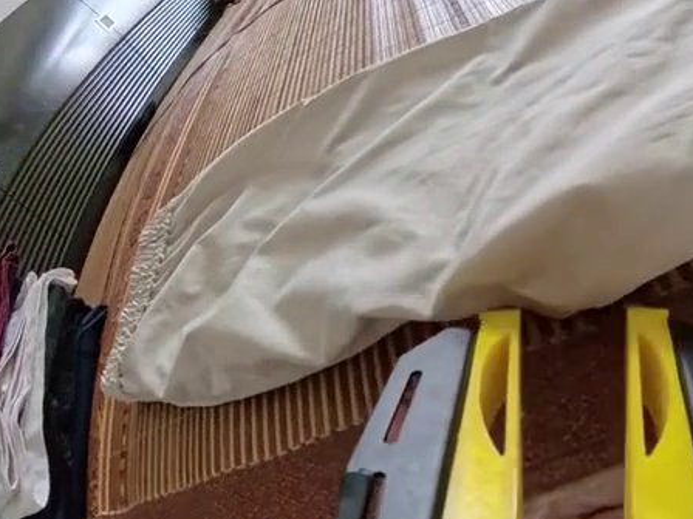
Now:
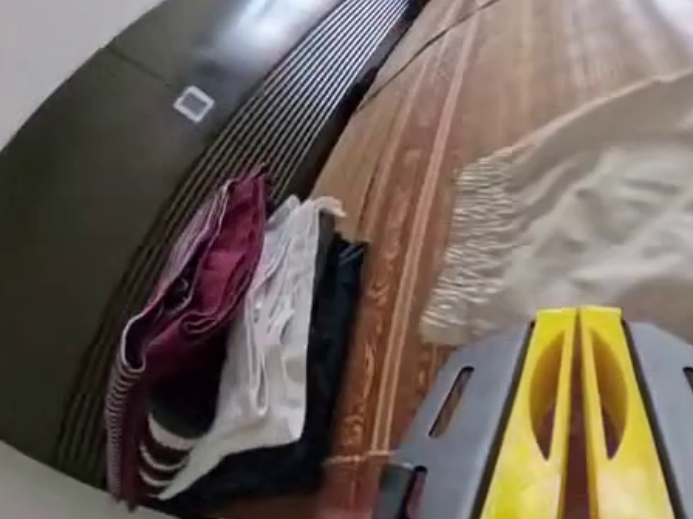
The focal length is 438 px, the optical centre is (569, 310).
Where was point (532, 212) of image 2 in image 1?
[174, 264]
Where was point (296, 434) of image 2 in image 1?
[42, 504]
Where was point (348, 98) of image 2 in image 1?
[127, 139]
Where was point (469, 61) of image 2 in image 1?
[208, 93]
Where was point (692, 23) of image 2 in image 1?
[380, 28]
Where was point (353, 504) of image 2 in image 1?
out of view
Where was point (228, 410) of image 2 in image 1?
out of view
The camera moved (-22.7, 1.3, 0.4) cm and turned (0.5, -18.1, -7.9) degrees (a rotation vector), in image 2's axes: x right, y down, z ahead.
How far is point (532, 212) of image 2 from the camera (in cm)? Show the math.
Match in image 1: (174, 264)
Lens distortion: too large to triangulate
Estimated depth ≈ 43.6 cm
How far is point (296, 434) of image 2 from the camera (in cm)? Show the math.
Match in image 1: (42, 504)
Lens distortion: too large to triangulate
Estimated depth ≈ 39.0 cm
